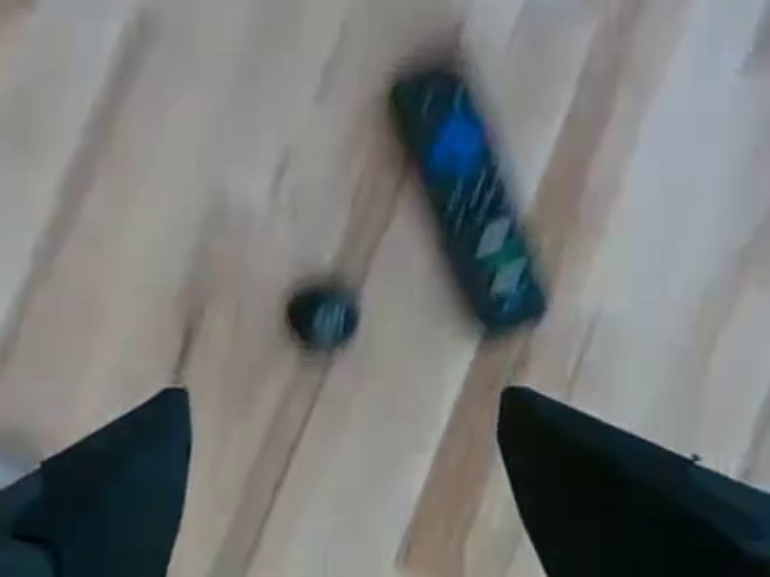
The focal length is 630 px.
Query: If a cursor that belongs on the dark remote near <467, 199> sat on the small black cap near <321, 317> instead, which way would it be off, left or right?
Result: left
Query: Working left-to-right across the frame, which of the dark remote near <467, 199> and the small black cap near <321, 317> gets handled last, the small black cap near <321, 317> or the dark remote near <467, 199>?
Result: the dark remote
